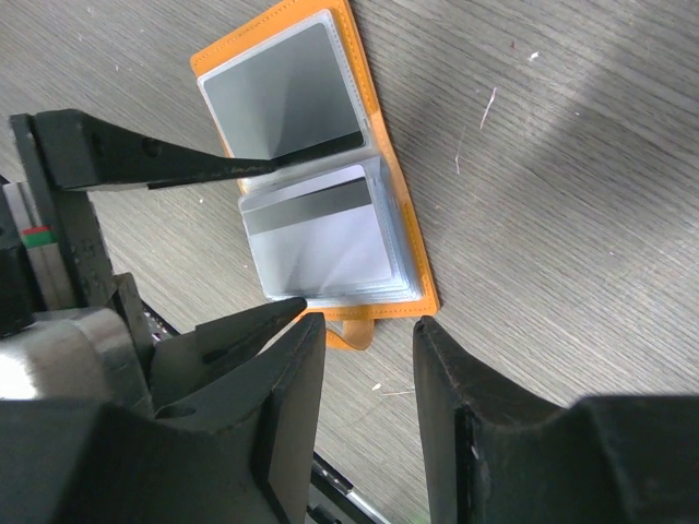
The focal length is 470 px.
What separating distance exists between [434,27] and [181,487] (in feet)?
0.609

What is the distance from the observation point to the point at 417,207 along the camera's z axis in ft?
0.722

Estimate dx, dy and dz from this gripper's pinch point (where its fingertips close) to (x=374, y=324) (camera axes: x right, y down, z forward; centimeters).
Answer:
(0.9, 1.5, 11.4)

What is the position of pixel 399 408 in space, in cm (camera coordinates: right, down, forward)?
(3.0, 8.7, 27.8)

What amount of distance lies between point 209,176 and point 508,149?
125 millimetres

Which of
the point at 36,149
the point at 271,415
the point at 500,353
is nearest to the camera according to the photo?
the point at 271,415

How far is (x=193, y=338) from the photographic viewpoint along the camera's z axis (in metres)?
0.224

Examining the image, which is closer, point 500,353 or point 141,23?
point 500,353

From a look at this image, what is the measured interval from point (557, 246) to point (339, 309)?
11.9 centimetres

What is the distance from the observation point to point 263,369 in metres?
0.097

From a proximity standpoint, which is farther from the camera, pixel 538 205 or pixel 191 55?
pixel 191 55

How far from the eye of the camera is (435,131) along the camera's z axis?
0.201 meters

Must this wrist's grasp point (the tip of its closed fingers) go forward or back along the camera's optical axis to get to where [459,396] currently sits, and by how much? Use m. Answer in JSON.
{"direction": "back", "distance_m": 0.069}

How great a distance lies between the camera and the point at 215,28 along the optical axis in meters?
0.244

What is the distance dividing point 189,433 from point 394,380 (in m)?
0.237

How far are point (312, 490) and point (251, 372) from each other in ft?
0.943

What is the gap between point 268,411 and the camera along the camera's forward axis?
0.248 ft

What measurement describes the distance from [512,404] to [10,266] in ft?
0.446

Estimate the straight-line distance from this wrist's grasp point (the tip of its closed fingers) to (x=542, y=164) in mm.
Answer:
97

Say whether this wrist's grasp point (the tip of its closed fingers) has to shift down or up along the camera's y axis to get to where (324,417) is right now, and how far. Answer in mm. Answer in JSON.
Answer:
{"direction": "down", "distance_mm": 85}

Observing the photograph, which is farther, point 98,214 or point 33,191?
point 98,214

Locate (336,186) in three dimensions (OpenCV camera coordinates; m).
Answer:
(-0.005, -0.035, 0.221)

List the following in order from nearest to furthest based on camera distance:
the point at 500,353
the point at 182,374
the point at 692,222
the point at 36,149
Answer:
the point at 36,149 < the point at 692,222 < the point at 182,374 < the point at 500,353

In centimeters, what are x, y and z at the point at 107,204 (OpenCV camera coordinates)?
(-18.0, -4.3, 36.2)

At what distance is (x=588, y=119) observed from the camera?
16.7cm

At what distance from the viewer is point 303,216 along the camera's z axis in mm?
239

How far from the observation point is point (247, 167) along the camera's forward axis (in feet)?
0.740
